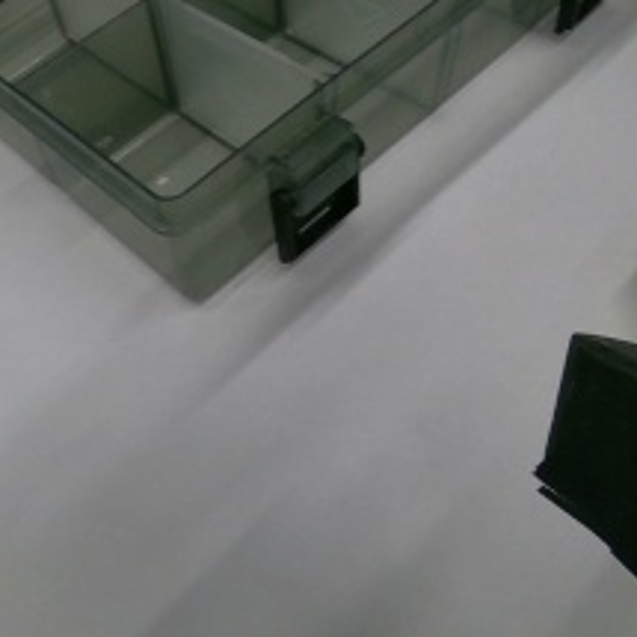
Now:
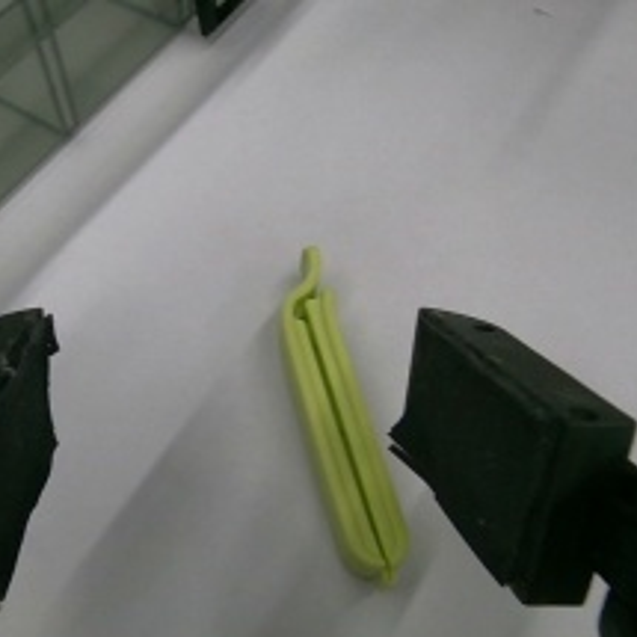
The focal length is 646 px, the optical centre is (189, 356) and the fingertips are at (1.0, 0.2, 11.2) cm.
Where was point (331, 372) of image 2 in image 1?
out of view
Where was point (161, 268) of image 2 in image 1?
[526, 223]
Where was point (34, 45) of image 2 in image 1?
[447, 28]
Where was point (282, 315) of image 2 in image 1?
out of view
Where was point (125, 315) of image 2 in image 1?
[496, 259]
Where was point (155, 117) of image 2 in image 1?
[509, 100]
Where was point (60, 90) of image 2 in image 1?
[447, 68]
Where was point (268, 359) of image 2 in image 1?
out of view
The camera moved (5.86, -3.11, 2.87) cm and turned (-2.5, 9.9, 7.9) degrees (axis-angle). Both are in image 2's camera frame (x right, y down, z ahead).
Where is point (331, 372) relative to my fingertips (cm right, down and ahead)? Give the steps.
In image 1: out of view, so can't triangulate
Estimated depth ≈ 12.1 cm
Right of the camera = (x − centre x) × depth ÷ focal length = (331 − 189) × 12.1 ÷ 646 = 2.7 cm
Down from the camera = (y − centre y) × depth ÷ focal length = (372 − 356) × 12.1 ÷ 646 = 0.3 cm
Offset = (right, down, depth) − fingertips = (2.7, 0.3, 12.1) − (1.0, 0.2, 11.2) = (1.7, 0.1, 0.9) cm
Between the fingers? maybe
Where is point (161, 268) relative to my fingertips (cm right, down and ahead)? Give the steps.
In image 1: (526, 223)
Lens distortion: small
Without the rotation = (526, 223) rotated by (2.5, -9.9, -7.9) degrees = (376, 168)
Shift in x = 376 − 161 = 215 px
Pixels from centre = 376 − 189 = 187 px
Depth = (focal length × move right − pixels from centre × move ahead) ÷ shift = (646 × 5.86 − 187 × 2.87) ÷ 215 = (3785.56 − 536.69) ÷ 215 = 3248.87 ÷ 215 = 15.1 cm
Right of the camera = (x − centre x) × depth ÷ focal length = (161 − 189) × 15.1 ÷ 646 = -0.7 cm
Down from the camera = (y − centre y) × depth ÷ focal length = (268 − 356) × 15.1 ÷ 646 = -2.1 cm
Offset = (right, down, depth) − fingertips = (-0.7, -2.1, 15.1) − (1.0, 0.2, 11.2) = (-1.7, -2.3, 3.9) cm
Between the fingers? no
